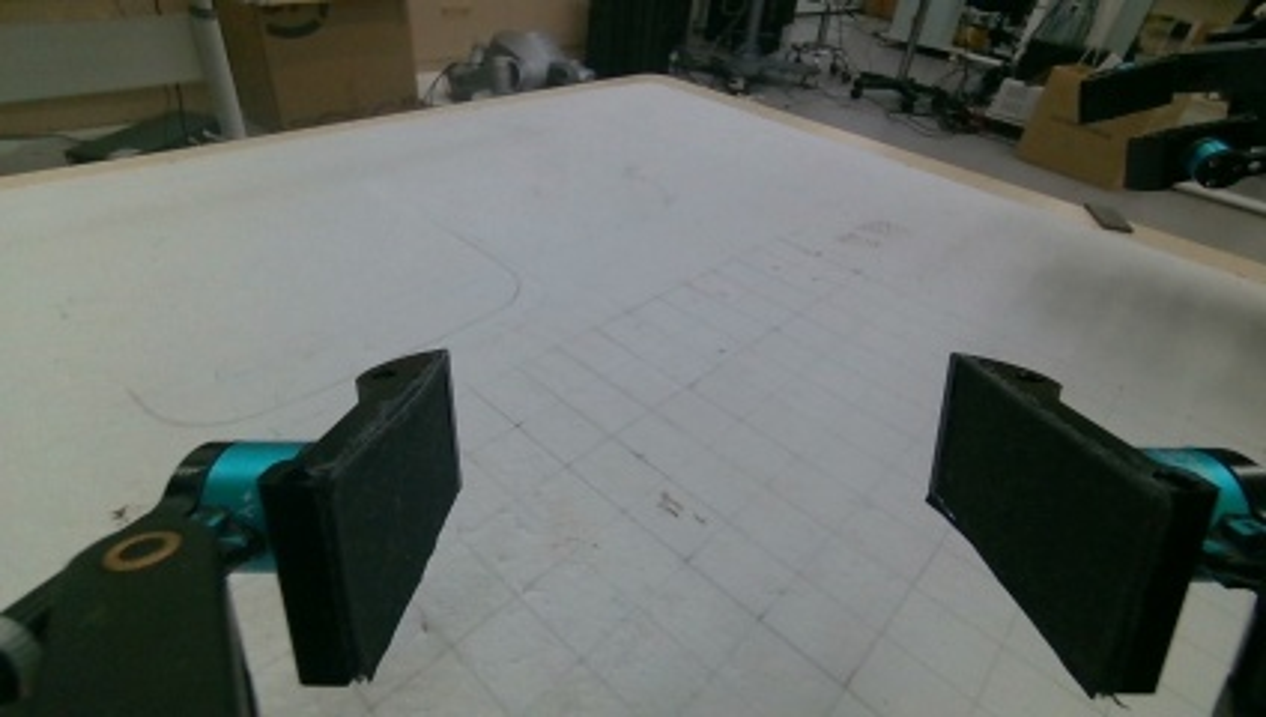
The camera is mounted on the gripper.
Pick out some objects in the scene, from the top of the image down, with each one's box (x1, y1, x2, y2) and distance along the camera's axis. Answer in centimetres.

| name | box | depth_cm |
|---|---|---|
| cardboard box | [218, 0, 418, 131] | 205.0 |
| cardboard box | [1018, 66, 1185, 188] | 269.9 |

